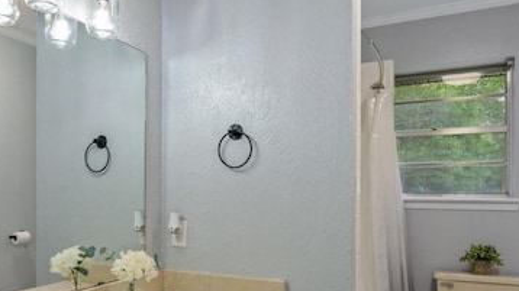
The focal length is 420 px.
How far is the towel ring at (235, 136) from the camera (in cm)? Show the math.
Opposite edges: (235, 123), (235, 170)
Real size ≈ 19.9 cm
Size in pixels = 170 − 123 = 47 px
Distance from the camera = focal length × real size ÷ size in pixels = 420 × 19.9 ÷ 47 = 177.8 cm
